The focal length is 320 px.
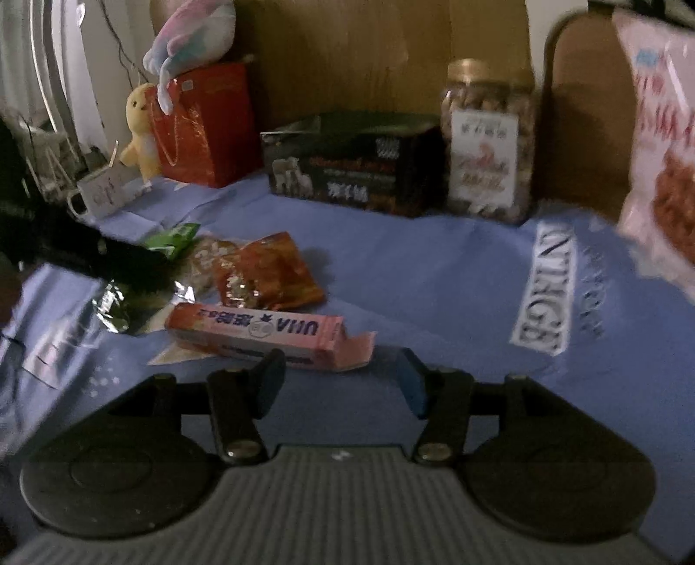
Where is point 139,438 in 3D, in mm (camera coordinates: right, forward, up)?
(-40, 51, -33)

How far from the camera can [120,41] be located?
505mm

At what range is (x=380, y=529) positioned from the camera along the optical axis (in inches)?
1.47

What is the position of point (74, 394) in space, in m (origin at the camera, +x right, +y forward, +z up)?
(-0.270, 0.233, -0.120)

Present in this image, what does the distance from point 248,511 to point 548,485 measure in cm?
5.2

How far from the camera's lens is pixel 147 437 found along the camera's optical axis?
2.02 inches

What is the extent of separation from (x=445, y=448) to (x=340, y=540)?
0.029 metres

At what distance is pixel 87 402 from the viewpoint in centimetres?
22.6

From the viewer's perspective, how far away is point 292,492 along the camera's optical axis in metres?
0.044

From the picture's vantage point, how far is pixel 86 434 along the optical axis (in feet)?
0.161

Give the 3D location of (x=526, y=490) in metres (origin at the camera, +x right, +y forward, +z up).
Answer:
(0.033, 0.040, -0.037)

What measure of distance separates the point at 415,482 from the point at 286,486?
0.021 metres

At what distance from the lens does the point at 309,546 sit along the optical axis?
0.115 feet

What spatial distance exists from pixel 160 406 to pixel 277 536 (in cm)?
4.7

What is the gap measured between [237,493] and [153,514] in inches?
0.65

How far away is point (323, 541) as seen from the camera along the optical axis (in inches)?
1.41

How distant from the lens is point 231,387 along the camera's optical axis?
0.082 m
